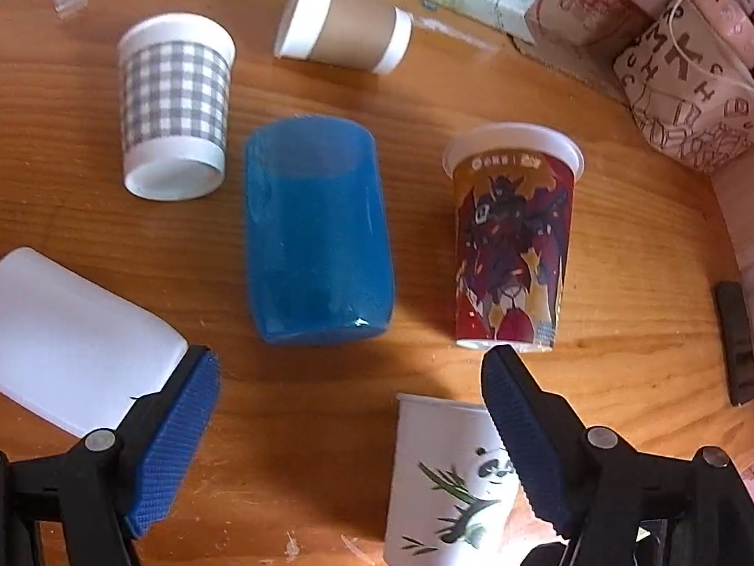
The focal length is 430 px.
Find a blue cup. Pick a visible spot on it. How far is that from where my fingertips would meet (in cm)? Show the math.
Where the fingertips would meet: pixel (345, 351), depth ≈ 13.1 cm
Blue cup: pixel (319, 253), depth ≈ 18.5 cm
Forward = object depth - fingertip depth = 18.5 - 13.1 = 5.4 cm
Right of the fingertips ≈ -1.1 cm
Down from the fingertips ≈ -2.9 cm
Total distance = √(forward² + right² + down²) = √(5.4² + (-1.1)² + (-2.9)²) = 6.2 cm
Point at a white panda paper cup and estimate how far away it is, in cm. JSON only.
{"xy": [455, 483], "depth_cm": 15.2}
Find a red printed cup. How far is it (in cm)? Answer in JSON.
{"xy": [513, 174], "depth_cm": 21.7}
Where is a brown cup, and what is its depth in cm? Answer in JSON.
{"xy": [331, 22], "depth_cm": 25.4}
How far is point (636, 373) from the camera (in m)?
0.277
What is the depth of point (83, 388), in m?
0.131
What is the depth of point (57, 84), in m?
0.234
